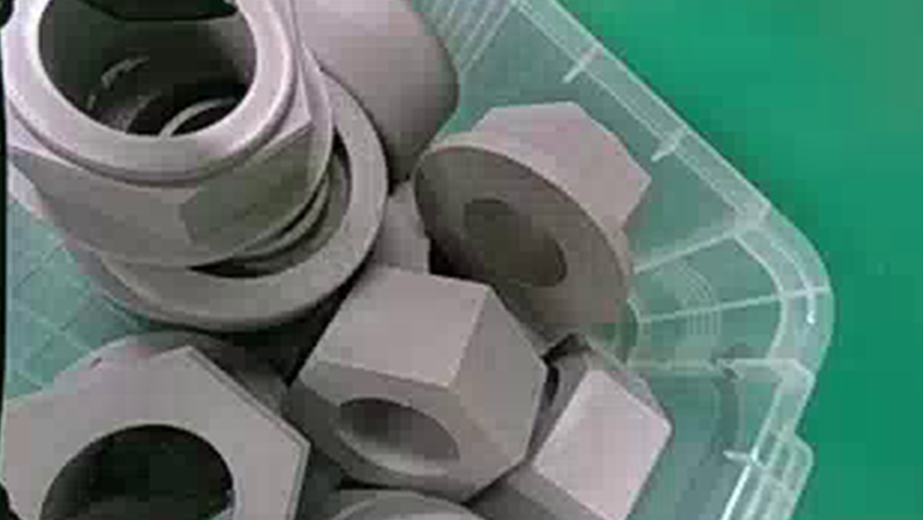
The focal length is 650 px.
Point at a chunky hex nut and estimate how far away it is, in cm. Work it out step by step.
Position in the image: (413, 395)
Edge pixels: (312, 358), (536, 409)
Size in pixels = √((536 − 312)² + (409 − 358)²) = 230 px
Physical size ≈ 8.6 cm
Distance from the camera = focal length × physical size ÷ size in pixels = 650 × 8.6 ÷ 230 = 24.3 cm
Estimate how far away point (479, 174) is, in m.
0.23
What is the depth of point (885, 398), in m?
0.47
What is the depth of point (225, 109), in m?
0.22
